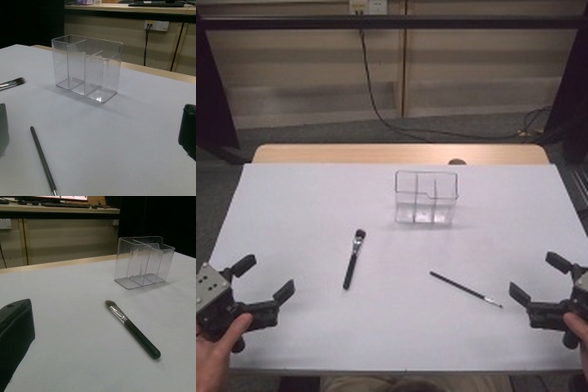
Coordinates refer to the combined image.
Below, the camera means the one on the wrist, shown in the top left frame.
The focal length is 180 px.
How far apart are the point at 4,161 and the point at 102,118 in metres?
0.16

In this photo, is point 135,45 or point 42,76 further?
point 135,45

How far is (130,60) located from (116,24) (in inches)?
12.87

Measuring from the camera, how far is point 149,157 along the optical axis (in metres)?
0.23

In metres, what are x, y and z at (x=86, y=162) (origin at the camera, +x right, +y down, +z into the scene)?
(-0.014, 0.079, 0.216)

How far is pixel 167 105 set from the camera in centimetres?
33.7

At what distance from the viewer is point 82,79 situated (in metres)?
0.33

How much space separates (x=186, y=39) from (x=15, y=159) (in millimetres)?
1468

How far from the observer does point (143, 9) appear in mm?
1097

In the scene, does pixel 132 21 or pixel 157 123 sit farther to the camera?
pixel 132 21

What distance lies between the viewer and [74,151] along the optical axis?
23.1cm

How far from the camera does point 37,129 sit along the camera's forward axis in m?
0.26

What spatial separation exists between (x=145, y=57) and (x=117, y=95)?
1269mm

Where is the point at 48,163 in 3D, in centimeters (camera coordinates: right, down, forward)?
(-6.1, 8.1, 21.1)

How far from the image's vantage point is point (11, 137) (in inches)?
9.58

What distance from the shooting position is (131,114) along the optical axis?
30.8cm

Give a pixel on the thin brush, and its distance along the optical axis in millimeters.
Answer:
[43, 160], 210 millimeters
